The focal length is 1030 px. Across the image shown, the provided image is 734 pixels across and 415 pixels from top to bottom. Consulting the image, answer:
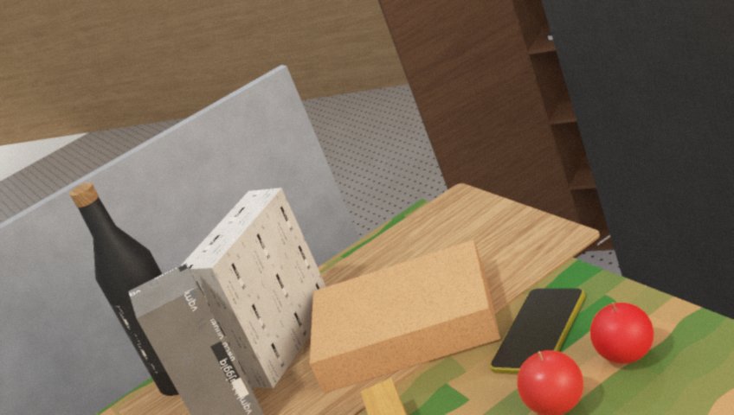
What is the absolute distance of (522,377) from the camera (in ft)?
3.458

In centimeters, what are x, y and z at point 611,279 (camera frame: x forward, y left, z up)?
(123.6, -29.4, -8.7)

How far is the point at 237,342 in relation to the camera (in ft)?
4.143

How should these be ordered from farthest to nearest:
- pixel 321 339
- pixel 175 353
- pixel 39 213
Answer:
pixel 39 213
pixel 321 339
pixel 175 353

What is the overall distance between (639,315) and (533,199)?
176.8 centimetres

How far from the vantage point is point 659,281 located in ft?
5.860

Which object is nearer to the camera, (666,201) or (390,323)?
(390,323)

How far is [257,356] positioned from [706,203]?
0.745 meters

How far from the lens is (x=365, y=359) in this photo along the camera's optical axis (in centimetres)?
121.7

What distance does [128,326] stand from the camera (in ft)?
4.281

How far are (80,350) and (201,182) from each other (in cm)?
34.3

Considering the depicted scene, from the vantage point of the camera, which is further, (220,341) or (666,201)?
(666,201)

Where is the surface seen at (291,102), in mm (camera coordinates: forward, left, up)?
(1809, 133, 185)

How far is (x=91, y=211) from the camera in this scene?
1250mm

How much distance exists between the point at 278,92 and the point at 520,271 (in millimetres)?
655

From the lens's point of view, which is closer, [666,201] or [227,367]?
[227,367]

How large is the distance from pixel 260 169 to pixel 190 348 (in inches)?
26.92

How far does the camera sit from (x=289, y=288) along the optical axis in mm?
1328

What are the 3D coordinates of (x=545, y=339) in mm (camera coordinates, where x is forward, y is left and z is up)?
(1169, -203, -150)

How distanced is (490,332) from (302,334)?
27.0 centimetres

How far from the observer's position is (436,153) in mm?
2646

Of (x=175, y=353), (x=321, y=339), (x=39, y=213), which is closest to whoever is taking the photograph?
(x=175, y=353)

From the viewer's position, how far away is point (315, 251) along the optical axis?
1.905 metres
